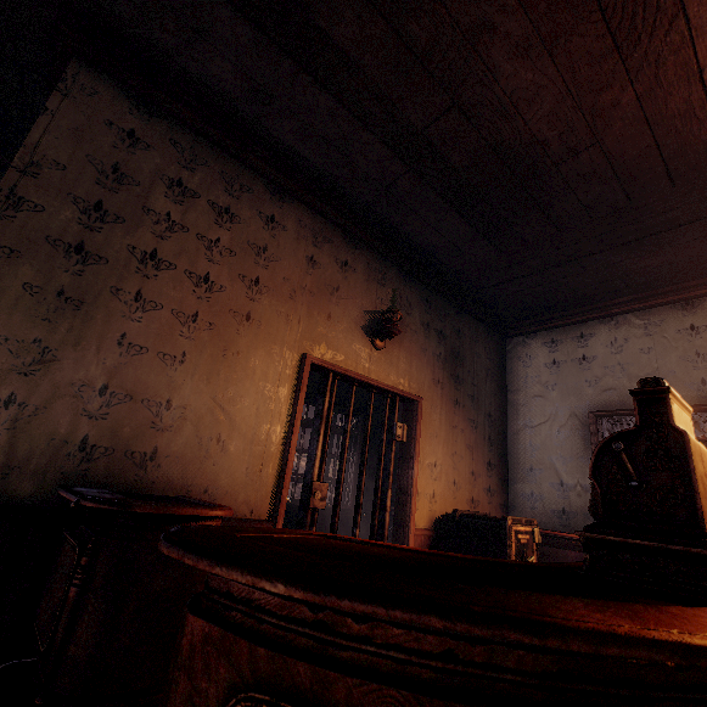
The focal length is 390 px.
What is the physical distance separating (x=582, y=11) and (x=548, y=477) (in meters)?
4.89

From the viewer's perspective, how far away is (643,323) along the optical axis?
4846 mm

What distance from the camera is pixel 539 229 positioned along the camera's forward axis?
4.03m

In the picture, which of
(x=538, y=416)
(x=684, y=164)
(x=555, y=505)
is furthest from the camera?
(x=538, y=416)

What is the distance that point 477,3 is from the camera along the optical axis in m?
2.26

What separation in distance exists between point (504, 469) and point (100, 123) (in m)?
5.82

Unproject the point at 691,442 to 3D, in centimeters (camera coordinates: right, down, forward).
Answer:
(100, 26, 112)

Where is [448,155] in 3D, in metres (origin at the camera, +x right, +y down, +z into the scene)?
(0.83, -1.73, 3.31)

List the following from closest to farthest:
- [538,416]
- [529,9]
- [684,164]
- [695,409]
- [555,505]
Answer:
[529,9] < [684,164] < [695,409] < [555,505] < [538,416]

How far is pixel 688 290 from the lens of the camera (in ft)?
14.9

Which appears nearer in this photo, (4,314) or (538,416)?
(4,314)

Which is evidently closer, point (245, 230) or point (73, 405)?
point (73, 405)

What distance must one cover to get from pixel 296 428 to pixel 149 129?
2.60 meters

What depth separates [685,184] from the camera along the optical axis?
324 centimetres

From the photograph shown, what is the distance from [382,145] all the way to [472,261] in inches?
77.6

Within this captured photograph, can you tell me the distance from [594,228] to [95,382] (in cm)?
458

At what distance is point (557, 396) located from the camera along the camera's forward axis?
5378 mm

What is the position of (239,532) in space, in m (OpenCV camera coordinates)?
(-0.34, 0.53, 1.18)

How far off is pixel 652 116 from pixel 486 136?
1174mm

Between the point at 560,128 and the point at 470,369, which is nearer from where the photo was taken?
the point at 560,128

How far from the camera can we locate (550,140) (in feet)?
9.98

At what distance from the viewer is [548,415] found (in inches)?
213

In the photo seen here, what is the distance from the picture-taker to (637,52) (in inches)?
93.5
